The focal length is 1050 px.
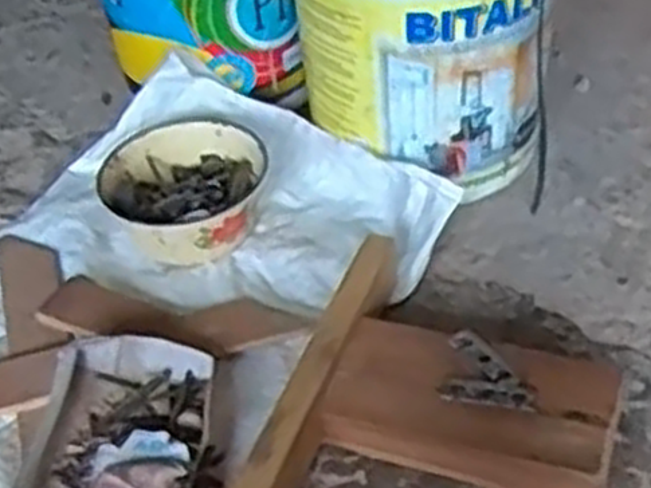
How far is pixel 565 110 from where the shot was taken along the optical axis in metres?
1.32

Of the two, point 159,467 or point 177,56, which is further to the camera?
point 177,56

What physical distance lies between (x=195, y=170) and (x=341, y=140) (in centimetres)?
17.4

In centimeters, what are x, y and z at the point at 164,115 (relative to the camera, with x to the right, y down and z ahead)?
(-18.9, -15.0, 123.0)

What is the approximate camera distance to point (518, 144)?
118.7 centimetres

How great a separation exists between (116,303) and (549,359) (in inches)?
17.45

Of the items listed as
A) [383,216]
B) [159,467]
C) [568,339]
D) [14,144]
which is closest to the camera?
[159,467]

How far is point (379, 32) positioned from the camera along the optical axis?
104.5 centimetres

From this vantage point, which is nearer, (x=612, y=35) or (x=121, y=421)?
(x=121, y=421)

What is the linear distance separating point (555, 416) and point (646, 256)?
0.972 feet

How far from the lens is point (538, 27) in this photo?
42.49 inches

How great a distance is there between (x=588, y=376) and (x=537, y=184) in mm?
331

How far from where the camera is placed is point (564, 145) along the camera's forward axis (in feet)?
4.12

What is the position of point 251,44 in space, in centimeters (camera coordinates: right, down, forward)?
(-8.8, -23.6, 124.3)

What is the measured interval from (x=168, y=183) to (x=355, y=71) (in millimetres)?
261

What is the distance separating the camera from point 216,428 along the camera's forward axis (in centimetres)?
98.4

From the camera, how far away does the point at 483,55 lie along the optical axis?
1.06 metres

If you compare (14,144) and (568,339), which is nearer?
(568,339)

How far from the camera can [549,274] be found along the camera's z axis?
1.11 meters

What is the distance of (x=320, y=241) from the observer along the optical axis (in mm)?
1145

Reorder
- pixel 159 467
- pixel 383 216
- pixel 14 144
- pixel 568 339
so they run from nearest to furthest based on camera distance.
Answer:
pixel 159 467 < pixel 568 339 < pixel 383 216 < pixel 14 144

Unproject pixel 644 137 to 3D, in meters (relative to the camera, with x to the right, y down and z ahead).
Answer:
(0.382, -0.128, 1.265)

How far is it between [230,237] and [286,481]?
0.32 meters
